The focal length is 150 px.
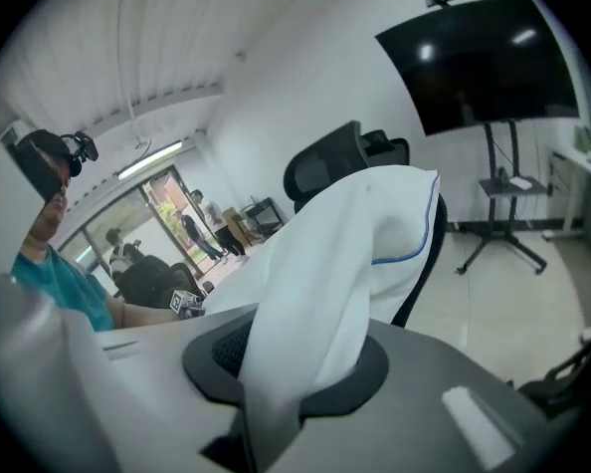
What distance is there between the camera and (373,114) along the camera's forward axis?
3.256ft

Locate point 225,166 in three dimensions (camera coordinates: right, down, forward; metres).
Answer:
(-1.494, -1.493, 2.866)

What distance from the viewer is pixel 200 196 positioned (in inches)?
92.44

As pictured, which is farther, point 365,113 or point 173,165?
point 173,165

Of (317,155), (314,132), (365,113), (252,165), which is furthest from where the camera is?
(252,165)

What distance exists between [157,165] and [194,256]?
2.29 meters

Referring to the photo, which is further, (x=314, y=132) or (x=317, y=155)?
(x=314, y=132)

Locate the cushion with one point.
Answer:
(362, 244)

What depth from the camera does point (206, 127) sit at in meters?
2.42

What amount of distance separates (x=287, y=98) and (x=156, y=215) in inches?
134.70

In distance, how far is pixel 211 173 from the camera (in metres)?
3.04

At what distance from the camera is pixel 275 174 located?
2182mm

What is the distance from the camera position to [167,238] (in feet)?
9.03

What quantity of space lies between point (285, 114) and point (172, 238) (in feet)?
10.93

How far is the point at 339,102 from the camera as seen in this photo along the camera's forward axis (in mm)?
1079

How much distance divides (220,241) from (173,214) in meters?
1.53

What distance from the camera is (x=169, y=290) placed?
692mm

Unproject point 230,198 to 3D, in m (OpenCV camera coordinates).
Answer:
(-1.485, -0.865, 3.209)
